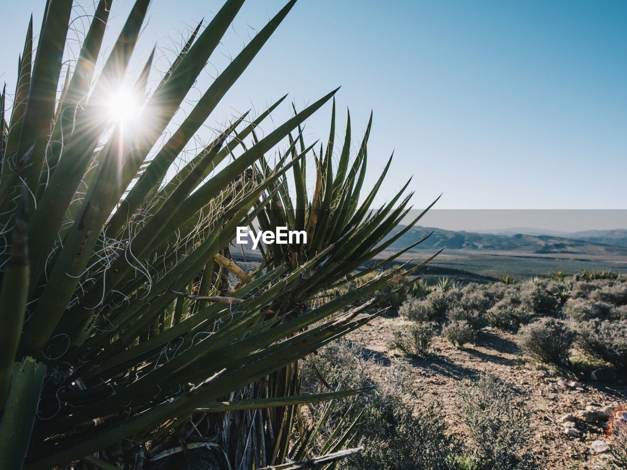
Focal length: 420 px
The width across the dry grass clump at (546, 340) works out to 0.64 metres.
